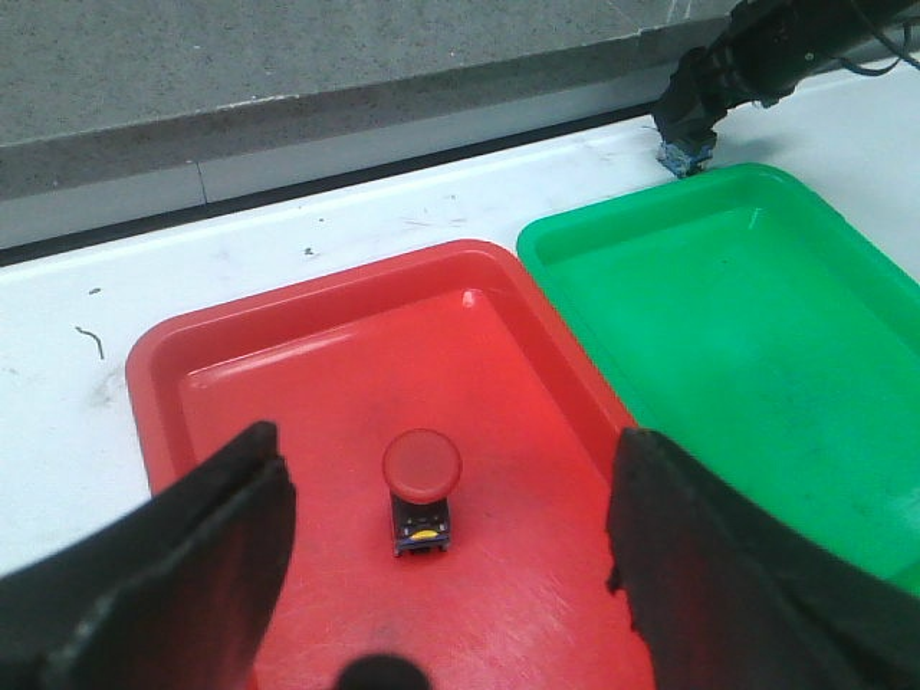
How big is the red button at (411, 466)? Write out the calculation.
True size ≈ 3.7 cm
Edge pixels: (383, 466), (460, 466)
Size in pixels = 460 - 383 = 77 px
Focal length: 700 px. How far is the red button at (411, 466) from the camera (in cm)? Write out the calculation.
Distance from the camera = focal length · true size / size in pixels = 700 · 3.7 / 77 = 33.6 cm
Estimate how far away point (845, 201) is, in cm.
61.8
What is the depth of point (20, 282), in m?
0.49
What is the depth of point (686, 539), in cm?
9.0
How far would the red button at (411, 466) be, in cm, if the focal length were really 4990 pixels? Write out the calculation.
Distance from the camera = focal length · true size / size in pixels = 4990 · 3.7 / 77 = 239.8 cm
